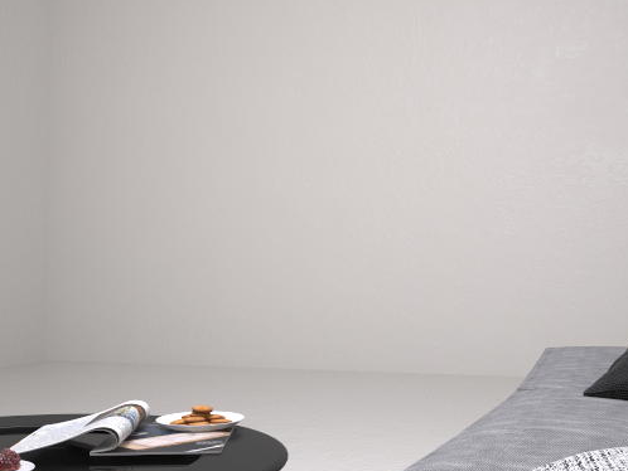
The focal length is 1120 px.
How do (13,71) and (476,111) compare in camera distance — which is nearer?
(476,111)

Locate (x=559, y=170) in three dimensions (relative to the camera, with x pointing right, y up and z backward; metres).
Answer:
(1.41, 0.37, -6.34)

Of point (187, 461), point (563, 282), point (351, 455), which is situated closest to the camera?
point (187, 461)

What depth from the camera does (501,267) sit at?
647 centimetres

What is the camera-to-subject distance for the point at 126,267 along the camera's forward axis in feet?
24.3

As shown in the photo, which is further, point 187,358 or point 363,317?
point 187,358

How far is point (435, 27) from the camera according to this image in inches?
261

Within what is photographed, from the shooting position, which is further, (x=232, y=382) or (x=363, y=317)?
(x=363, y=317)

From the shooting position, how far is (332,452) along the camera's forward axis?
14.1 ft

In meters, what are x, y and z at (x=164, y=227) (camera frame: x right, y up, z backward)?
(-0.94, 0.06, -7.31)

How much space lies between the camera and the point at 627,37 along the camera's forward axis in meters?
6.18

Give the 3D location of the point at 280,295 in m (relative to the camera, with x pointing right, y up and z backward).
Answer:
(-0.20, -0.37, -7.00)

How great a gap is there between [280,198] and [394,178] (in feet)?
2.46

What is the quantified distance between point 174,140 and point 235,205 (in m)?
0.60

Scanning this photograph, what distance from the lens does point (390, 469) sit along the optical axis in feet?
13.1

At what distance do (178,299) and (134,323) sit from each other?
35 centimetres

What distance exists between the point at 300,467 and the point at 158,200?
3.57 meters

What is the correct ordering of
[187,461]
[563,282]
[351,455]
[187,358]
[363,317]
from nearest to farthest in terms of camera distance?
1. [187,461]
2. [351,455]
3. [563,282]
4. [363,317]
5. [187,358]

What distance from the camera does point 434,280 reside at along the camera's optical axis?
662 centimetres

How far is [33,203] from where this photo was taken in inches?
294

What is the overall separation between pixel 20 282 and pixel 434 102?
2.88 meters

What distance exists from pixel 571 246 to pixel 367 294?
128cm

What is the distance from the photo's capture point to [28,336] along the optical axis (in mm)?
7461
